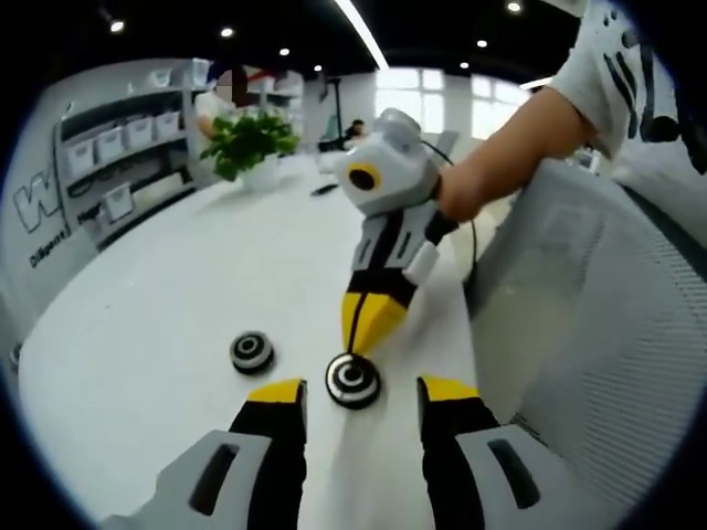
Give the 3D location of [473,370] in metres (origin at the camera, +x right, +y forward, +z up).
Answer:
(0.102, 0.181, -0.088)

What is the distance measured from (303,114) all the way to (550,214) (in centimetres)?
508.4

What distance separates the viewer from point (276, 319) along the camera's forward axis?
0.800ft

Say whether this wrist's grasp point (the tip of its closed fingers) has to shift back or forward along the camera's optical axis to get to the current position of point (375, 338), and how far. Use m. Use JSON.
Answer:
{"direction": "forward", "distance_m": 0.046}

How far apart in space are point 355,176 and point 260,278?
0.206m

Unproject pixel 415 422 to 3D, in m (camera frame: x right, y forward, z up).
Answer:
(0.042, 0.148, -0.113)

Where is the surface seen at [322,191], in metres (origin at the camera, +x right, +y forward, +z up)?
(-0.106, 0.634, 0.228)

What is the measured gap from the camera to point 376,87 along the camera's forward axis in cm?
364.7

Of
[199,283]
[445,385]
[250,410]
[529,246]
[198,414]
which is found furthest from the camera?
[199,283]

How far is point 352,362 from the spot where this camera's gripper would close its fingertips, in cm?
6.2

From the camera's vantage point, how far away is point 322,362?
7.81 inches

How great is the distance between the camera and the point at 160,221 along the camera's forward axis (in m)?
0.659

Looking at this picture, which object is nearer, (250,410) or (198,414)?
(250,410)

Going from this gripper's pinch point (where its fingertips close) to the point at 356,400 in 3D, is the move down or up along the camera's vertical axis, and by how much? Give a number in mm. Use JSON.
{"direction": "down", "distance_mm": 34}

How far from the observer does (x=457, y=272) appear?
30.4 cm

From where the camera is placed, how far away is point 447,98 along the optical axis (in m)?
3.487

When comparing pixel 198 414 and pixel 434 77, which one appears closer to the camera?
pixel 198 414

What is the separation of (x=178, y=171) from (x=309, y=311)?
2.767 m

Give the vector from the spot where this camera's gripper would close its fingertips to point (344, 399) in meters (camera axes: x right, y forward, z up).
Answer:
(-0.015, 0.036, -0.033)

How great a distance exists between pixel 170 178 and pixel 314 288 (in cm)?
260.3

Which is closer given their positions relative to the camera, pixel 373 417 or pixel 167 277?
pixel 373 417

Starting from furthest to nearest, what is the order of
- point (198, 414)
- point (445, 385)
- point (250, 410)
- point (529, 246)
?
point (529, 246)
point (198, 414)
point (445, 385)
point (250, 410)

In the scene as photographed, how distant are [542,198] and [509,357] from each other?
169 mm

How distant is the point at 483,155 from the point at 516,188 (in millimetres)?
54

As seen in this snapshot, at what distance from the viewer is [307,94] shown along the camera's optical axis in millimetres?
3731

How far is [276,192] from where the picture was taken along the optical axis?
71.4cm

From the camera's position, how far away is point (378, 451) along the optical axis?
0.131 m
